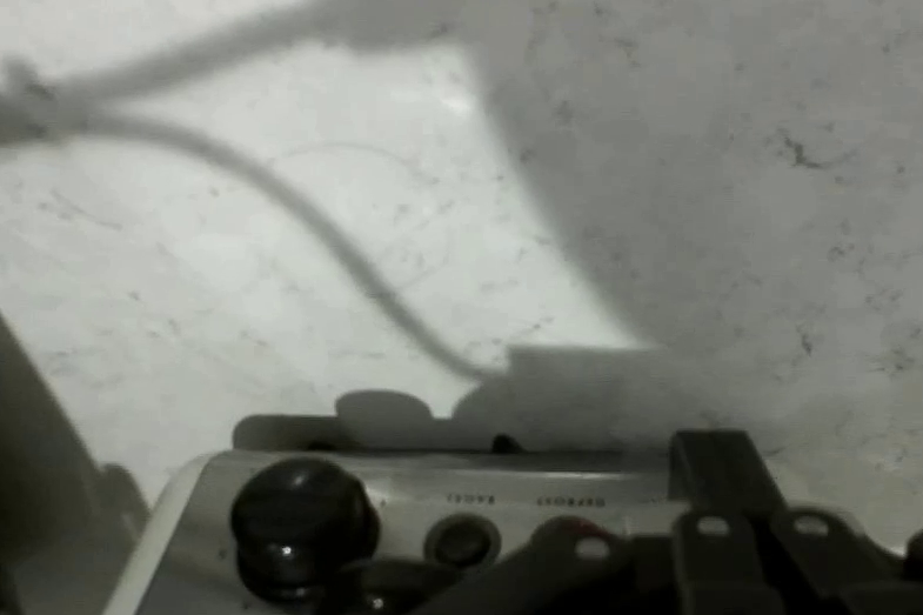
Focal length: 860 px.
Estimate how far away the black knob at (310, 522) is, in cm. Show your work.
Actual size ≈ 2.8 cm
Edge pixels: (237, 559), (365, 495)
Apparent size = √((365 − 237)² + (559 − 495)²) = 143 px
Distance from the camera = focal length × actual size / apparent size = 860 × 2.8 / 143 = 16.8 cm
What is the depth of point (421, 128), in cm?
16.8
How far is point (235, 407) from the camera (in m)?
0.23
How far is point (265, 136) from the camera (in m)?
0.17
